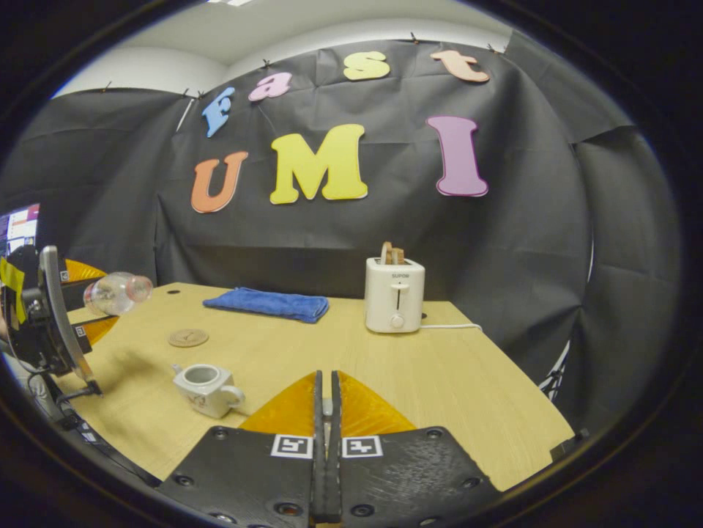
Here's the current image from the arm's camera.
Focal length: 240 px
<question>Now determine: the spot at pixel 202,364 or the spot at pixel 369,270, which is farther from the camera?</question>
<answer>the spot at pixel 369,270</answer>
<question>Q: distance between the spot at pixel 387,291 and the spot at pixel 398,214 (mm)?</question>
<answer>299 mm</answer>
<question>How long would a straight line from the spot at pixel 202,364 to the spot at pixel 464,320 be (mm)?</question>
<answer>584 mm</answer>
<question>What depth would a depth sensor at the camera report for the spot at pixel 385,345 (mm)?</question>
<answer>431 mm</answer>
